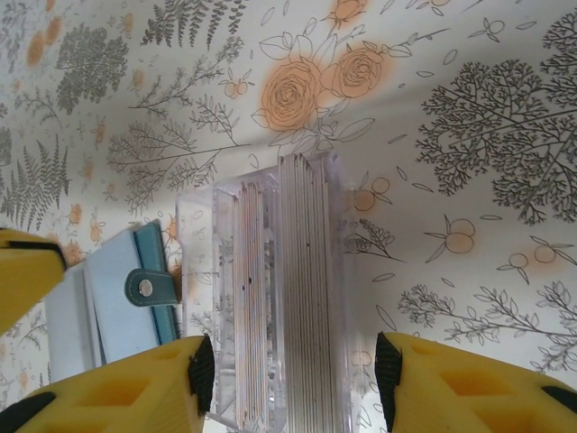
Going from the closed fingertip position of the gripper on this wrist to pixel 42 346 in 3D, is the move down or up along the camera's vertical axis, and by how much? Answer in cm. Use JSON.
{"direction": "down", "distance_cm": 9.0}

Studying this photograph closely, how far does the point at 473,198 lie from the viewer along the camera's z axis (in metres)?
0.149

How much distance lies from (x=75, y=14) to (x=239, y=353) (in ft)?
1.284

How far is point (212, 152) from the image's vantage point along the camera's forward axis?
0.233 m

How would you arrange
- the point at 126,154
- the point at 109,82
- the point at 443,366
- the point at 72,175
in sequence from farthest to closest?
the point at 72,175 > the point at 109,82 > the point at 126,154 > the point at 443,366

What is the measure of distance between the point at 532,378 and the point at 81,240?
0.338 m

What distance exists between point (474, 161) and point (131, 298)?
0.190 meters

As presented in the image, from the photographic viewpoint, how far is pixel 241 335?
0.128m

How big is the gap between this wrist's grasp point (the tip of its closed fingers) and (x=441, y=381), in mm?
39

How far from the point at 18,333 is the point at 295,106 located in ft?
1.241

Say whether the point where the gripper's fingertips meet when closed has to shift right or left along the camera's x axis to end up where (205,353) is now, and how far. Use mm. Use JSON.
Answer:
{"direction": "left", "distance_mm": 22}

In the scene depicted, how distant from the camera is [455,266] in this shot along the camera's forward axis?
151 mm

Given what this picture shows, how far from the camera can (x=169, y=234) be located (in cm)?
25.0

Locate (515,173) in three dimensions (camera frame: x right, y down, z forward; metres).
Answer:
(0.091, -0.017, 0.142)

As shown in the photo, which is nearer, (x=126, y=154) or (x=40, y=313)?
(x=126, y=154)

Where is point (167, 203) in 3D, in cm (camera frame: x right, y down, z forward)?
(-8.9, -0.9, 25.3)

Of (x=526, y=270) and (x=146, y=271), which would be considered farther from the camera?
(x=146, y=271)

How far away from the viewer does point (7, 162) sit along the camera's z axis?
41.1 cm

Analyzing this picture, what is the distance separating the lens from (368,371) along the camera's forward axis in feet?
0.549

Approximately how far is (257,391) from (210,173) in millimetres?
147

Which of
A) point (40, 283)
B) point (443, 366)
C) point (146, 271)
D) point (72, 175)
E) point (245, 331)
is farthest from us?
point (72, 175)

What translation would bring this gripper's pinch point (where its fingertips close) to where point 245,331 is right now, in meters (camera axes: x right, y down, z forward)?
(-0.018, 0.006, 0.034)

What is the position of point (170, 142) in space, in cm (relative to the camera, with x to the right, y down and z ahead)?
(-8.8, -5.4, 25.7)

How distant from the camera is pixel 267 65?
0.704 feet

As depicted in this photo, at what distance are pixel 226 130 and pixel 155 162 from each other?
0.236ft

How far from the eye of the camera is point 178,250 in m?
0.243

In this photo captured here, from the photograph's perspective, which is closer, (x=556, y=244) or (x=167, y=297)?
(x=556, y=244)
